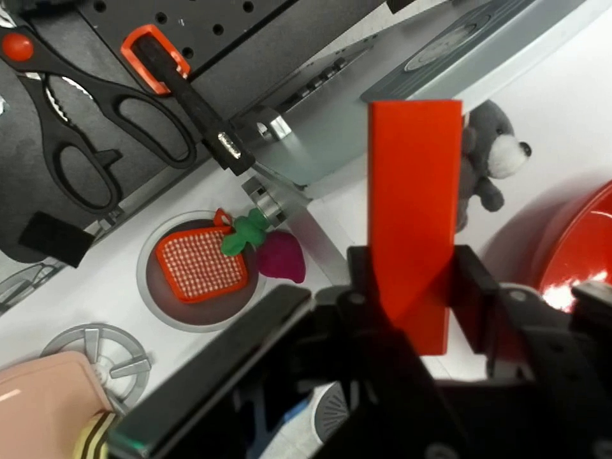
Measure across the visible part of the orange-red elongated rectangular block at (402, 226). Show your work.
True span ≈ 2.9 cm
Edges: (368, 226), (454, 228)
Apparent span = √((454 - 368)² + (228 - 226)²) = 86 px
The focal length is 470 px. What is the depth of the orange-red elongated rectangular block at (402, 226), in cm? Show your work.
Depth = focal length · true span / apparent span = 470 · 2.9 / 86 = 15.8 cm
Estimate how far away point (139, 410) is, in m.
0.087
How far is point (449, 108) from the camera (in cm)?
14.6
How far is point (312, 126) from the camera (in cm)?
34.5
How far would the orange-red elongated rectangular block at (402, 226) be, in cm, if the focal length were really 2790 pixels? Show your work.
Depth = focal length · true span / apparent span = 2790 · 2.9 / 86 = 94.1 cm
